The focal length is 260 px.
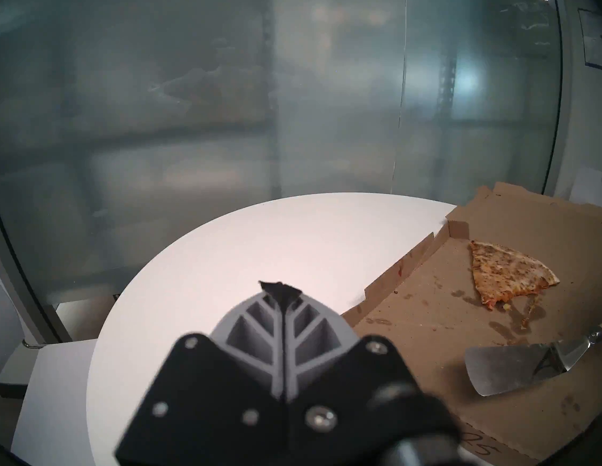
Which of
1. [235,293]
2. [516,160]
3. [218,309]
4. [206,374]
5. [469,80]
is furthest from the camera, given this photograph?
[516,160]

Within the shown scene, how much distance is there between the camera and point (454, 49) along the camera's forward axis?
2.861 feet

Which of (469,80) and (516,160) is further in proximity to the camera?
(516,160)

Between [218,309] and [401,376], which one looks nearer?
[401,376]

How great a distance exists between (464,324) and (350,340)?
1.193ft

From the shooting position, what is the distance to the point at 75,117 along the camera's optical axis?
57.3 cm

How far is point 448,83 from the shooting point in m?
0.93

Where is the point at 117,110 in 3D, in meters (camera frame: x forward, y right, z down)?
(0.611, -0.500, -0.335)

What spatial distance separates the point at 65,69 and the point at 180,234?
58.8 centimetres

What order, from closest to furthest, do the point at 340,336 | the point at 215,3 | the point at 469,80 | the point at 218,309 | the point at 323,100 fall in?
the point at 340,336 → the point at 218,309 → the point at 215,3 → the point at 323,100 → the point at 469,80

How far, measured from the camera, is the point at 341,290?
1.414 ft

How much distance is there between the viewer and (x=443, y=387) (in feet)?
0.90

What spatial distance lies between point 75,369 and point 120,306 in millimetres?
417

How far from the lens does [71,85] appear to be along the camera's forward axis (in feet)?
1.75

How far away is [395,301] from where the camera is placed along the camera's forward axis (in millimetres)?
403

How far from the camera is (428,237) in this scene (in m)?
0.51

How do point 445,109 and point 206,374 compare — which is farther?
point 445,109

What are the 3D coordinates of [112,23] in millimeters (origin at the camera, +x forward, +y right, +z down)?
(508, -483, -544)

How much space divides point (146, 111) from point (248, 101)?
29.2cm

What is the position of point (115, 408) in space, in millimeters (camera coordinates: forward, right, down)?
(239, -203, 198)

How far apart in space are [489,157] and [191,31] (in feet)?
4.45

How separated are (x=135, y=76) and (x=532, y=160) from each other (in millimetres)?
1935

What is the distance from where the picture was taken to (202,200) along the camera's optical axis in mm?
810
